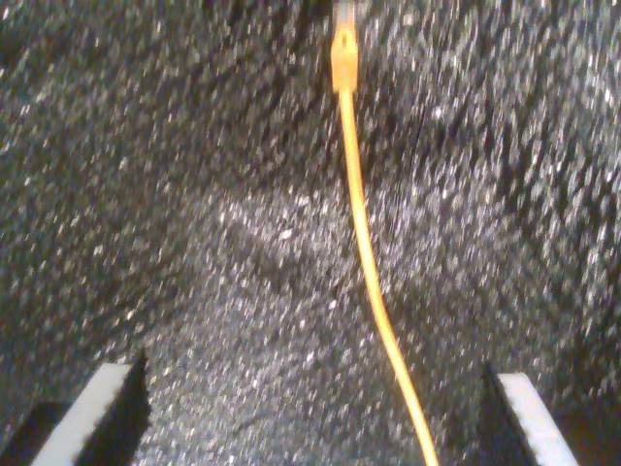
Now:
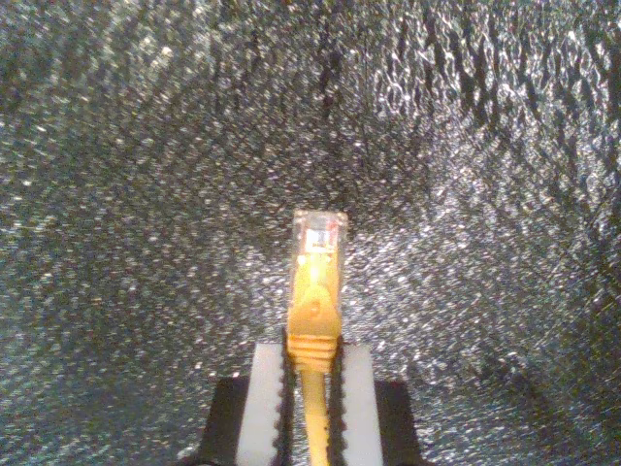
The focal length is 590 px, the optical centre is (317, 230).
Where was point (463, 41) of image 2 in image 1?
[514, 135]
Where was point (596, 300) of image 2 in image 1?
[565, 392]
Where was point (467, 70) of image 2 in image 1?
[510, 162]
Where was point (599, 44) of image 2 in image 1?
out of view
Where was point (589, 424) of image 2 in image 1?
out of view
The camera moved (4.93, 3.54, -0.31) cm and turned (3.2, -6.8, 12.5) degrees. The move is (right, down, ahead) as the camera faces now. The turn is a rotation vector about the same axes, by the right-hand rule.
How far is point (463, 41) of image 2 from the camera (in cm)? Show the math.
In image 1: (514, 135)
Lens distortion: small
Corrected for the turn = (514, 135) rotated by (-3.2, 6.8, -12.5) degrees = (569, 115)
Disparity in x = 569 - 463 = 106 px
Pixels from centre = 569 - 317 = 252 px
Depth = (focal length * move right - pixels from centre * move ahead) / disparity = (590 * 4.93 - 252 * (-0.31)) / 106 = (2908.7 - (-78.12)) / 106 = 2986.82 / 106 = 28.2 cm
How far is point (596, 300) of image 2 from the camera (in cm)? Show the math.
In image 1: (565, 392)
Lens distortion: small
Corrected for the turn = (565, 392) rotated by (-3.2, 6.8, -12.5) degrees = (692, 369)
Disparity in x = 692 - 596 = 96 px
Pixels from centre = 692 - 317 = 375 px
Depth = (focal length * move right - pixels from centre * move ahead) / disparity = (590 * 4.93 - 375 * (-0.31)) / 96 = (2908.7 - (-116.25)) / 96 = 3024.95 / 96 = 31.5 cm
